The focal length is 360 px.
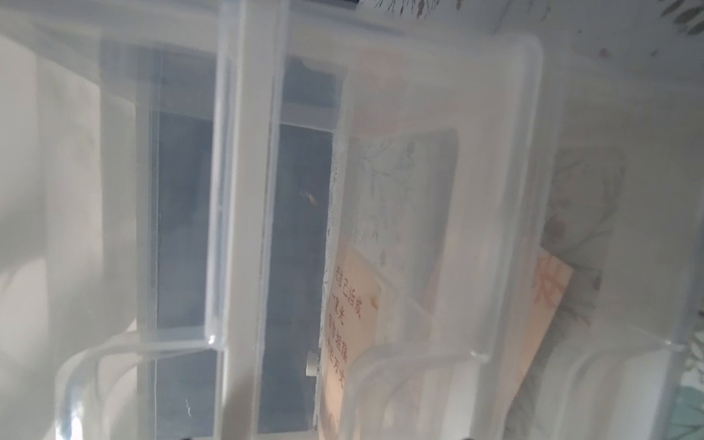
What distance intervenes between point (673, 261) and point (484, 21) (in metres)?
0.169

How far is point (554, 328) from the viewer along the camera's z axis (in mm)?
158

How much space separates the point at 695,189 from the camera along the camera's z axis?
11.9cm

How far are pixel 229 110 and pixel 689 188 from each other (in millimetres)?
138

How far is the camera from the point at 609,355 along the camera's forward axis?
136 mm

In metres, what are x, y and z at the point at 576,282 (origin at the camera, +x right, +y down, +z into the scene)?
(0.091, 0.025, 0.152)

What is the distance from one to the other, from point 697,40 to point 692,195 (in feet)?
0.147

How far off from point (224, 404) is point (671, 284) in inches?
5.55

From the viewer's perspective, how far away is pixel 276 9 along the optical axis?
0.080 meters

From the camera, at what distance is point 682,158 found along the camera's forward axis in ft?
0.405

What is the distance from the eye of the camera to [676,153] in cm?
12.5

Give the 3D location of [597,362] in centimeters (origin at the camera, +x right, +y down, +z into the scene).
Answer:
(9.3, 5.1, 13.9)

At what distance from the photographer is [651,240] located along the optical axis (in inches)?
5.06

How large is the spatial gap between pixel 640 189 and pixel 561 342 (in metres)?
0.062

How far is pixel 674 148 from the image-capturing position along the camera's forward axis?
0.413 ft

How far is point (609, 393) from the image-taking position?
0.134 meters

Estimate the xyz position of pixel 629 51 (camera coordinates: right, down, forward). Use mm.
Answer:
(101, -57, 145)
